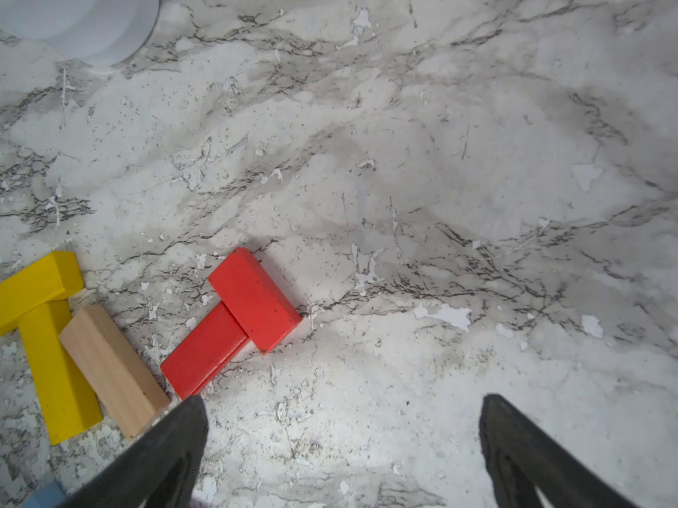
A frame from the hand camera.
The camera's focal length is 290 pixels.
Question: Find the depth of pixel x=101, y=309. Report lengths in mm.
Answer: Its depth is about 209 mm.

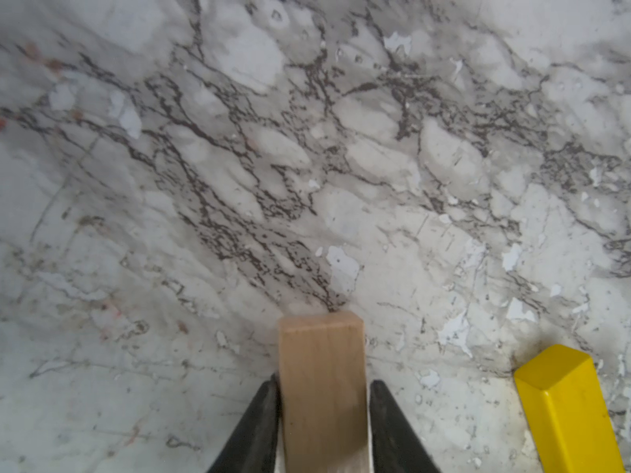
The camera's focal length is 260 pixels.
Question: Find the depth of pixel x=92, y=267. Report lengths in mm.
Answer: Its depth is about 85 mm.

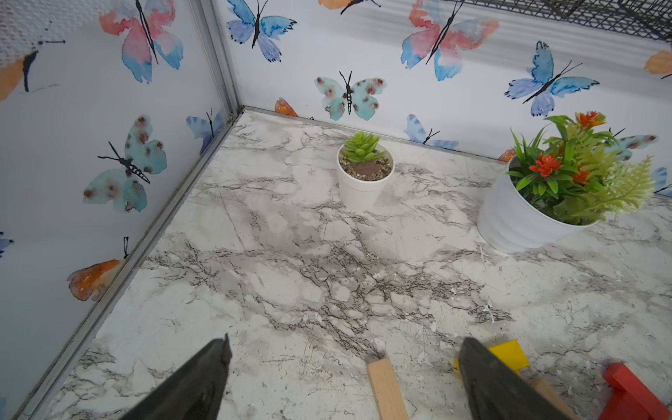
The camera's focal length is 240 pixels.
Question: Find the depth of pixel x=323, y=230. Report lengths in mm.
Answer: Its depth is about 398 mm.

